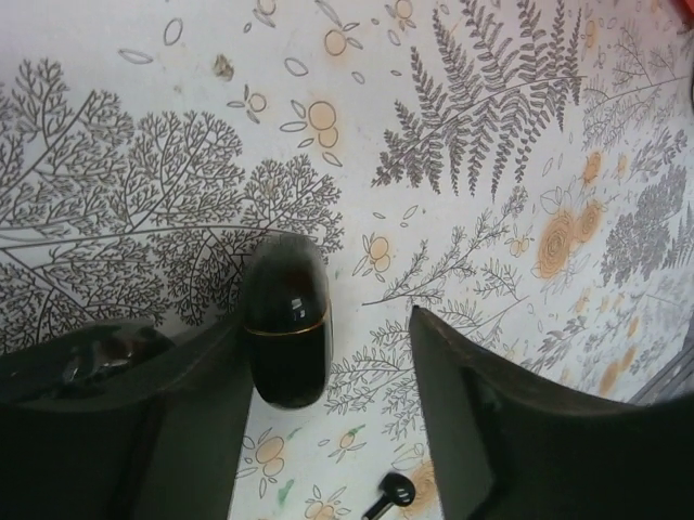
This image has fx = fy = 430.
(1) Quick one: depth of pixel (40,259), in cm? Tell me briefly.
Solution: Looking through the camera, pixel (40,259) is about 11.0 centimeters away.
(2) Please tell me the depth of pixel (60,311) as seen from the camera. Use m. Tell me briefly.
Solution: Pixel (60,311) lies at roughly 0.115 meters from the camera.
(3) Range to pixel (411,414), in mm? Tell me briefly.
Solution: In camera coordinates, pixel (411,414) has a depth of 227 millimeters.
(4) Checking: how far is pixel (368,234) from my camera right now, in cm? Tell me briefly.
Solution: The range from the camera to pixel (368,234) is 17.5 centimeters.
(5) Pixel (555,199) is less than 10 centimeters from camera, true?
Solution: no
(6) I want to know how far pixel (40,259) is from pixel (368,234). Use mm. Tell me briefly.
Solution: Pixel (40,259) and pixel (368,234) are 111 millimeters apart.
